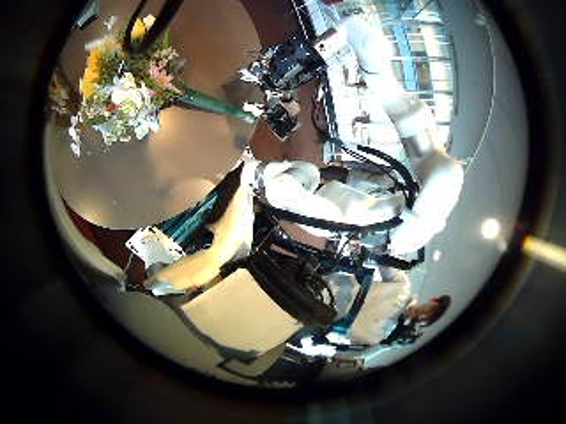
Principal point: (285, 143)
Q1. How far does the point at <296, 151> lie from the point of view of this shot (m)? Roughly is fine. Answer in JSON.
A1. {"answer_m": 2.17}

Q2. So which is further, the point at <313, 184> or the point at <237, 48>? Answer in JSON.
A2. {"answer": "point at <237, 48>"}

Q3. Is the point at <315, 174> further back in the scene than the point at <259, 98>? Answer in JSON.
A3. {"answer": false}

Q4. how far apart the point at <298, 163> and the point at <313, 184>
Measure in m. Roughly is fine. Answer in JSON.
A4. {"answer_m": 0.08}

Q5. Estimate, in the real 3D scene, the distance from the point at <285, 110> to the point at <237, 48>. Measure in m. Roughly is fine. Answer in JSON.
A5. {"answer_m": 0.34}

